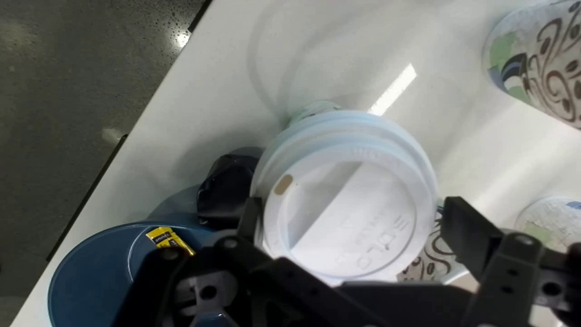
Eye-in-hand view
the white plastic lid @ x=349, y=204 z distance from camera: 14.6 cm.
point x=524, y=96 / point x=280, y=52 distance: 15.9 cm.
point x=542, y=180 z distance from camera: 28.1 cm.
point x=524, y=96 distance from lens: 20.4 cm.
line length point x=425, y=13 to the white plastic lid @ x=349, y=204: 16.3 cm.
